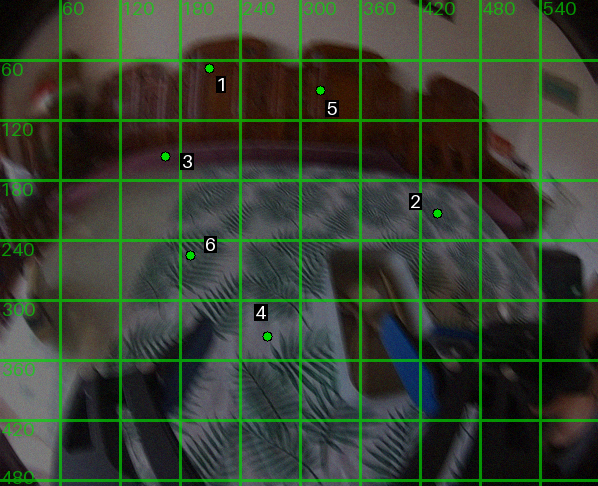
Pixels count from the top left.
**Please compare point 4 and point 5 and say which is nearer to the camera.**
point 4

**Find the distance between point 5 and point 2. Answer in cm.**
roughly 97.0 centimetres

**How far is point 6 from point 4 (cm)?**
roughly 19.8 centimetres

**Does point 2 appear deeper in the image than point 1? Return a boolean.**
false

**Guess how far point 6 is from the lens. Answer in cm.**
roughly 36.5 centimetres

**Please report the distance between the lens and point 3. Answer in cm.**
roughly 101.3 centimetres

